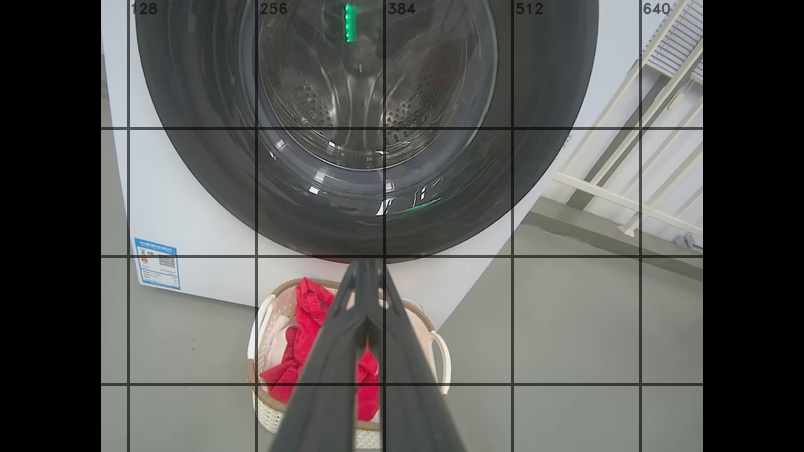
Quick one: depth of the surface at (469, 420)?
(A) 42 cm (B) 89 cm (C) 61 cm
C
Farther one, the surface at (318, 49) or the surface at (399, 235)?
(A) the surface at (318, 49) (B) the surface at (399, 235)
B
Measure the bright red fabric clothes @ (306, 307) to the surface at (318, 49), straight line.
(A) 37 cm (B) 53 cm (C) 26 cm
A
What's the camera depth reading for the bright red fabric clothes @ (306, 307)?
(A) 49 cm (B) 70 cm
A
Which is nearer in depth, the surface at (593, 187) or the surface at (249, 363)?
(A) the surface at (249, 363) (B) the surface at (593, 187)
A
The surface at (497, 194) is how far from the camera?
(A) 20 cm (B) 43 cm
B
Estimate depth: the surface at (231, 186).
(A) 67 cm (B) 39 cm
B
